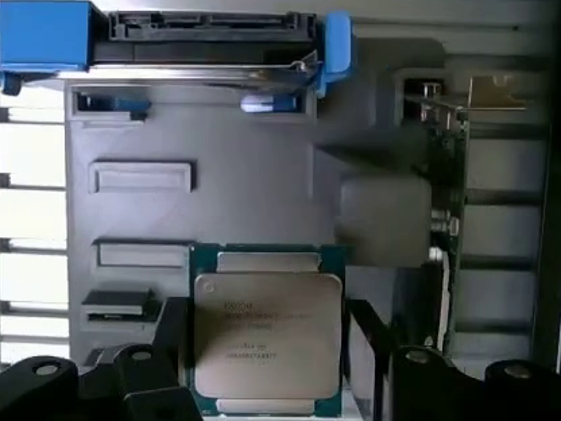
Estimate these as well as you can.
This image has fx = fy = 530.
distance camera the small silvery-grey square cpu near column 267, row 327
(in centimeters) 13.9 centimeters.
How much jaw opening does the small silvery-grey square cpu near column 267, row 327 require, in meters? 0.038 meters.
